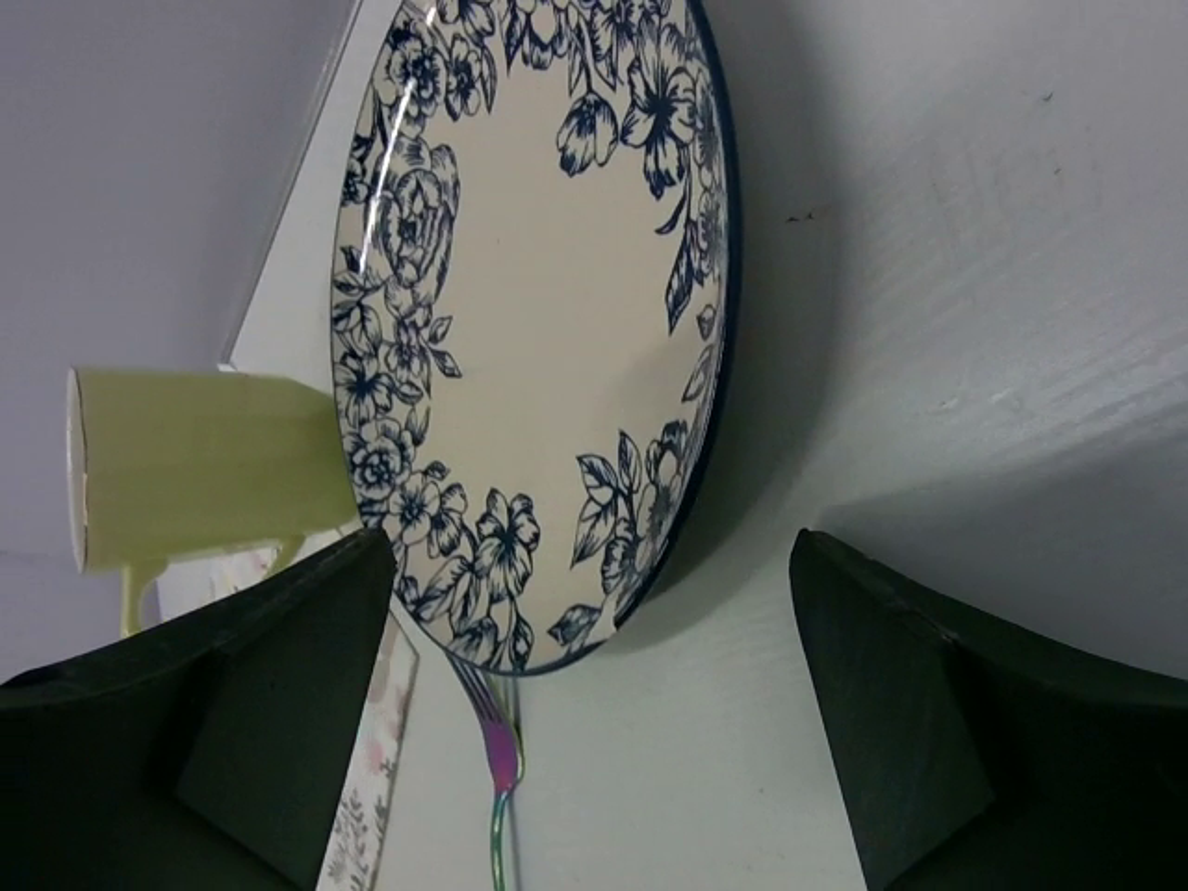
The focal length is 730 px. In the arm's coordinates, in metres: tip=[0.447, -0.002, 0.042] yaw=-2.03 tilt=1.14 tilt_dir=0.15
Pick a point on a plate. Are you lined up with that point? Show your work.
Plate: pixel (541, 279)
Where the gripper would land if lowered straight down: (657, 535)
Error right in the image ~ -0.057 m
Error up in the image ~ 0.066 m
Image right, in the arm's axes = (cos(yaw), sin(yaw)) = (cos(-2.03), sin(-2.03)) = (-0.443, -0.896)
Image up, in the arm's axes = (-sin(yaw), cos(yaw)) = (0.896, -0.443)
Move = error right * image right + error up * image up = -0.057 * (-0.443, -0.896) + 0.066 * (0.896, -0.443) = (0.084, 0.022) m
New position = tip + move = (0.447, -0.002) + (0.084, 0.022) = (0.531, 0.020) m
Distance to move = sqrt(0.084**2 + 0.022**2) = 0.087 m
Lined up (within 0.02 m)? 0.087 >= 0.02, so no
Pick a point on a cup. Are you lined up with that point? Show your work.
Cup: pixel (206, 466)
Where the gripper would land if lowered straight down: (657, 535)
Error right in the image ~ -0.190 m
Error up in the image ~ 0.011 m
Image right, in the arm's axes = (cos(yaw), sin(yaw)) = (cos(-2.03), sin(-2.03)) = (-0.443, -0.896)
Image up, in the arm's axes = (-sin(yaw), cos(yaw)) = (0.896, -0.443)
Move = error right * image right + error up * image up = -0.190 * (-0.443, -0.896) + 0.011 * (0.896, -0.443) = (0.094, 0.165) m
New position = tip + move = (0.447, -0.002) + (0.094, 0.165) = (0.541, 0.163) m
Distance to move = sqrt(0.094**2 + 0.165**2) = 0.190 m
Lined up (within 0.02 m)? 0.190 >= 0.02, so no
